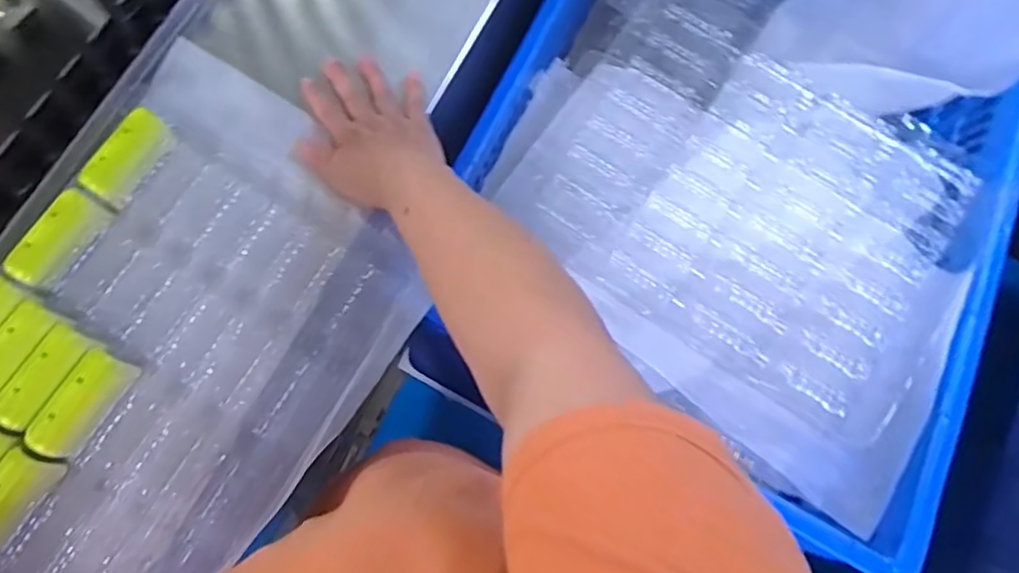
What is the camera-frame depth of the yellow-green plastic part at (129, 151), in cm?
52.7
